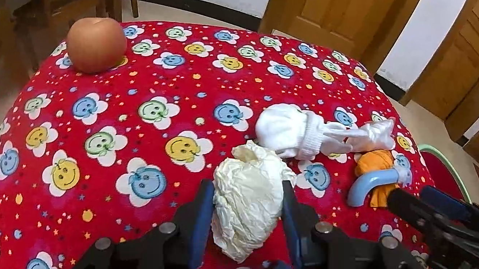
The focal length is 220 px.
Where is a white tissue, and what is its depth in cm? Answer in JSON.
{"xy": [248, 199], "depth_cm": 10.4}
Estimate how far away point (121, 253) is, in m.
0.06
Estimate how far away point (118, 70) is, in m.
0.22
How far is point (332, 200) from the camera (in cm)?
18.1
